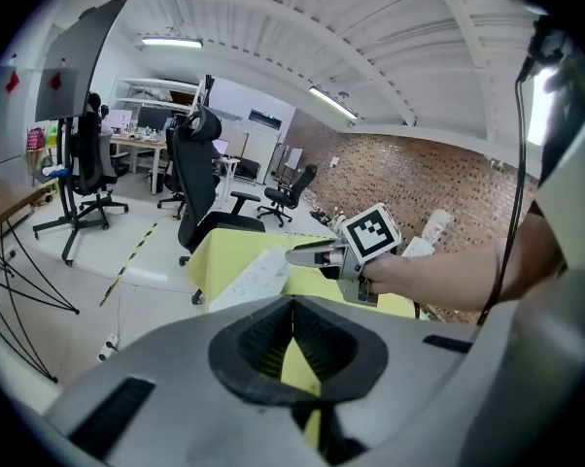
Input: If you measured from the camera, would the spot at pixel (324, 225) or the spot at pixel (253, 151) be closer?
Output: spot at pixel (324, 225)
Input: Depth estimate for the spot at pixel (191, 259), please. Use m. Number only.
Output: 0.50
Input: Camera-to-spot at pixel (239, 169) range in m? Number only.
Output: 3.66
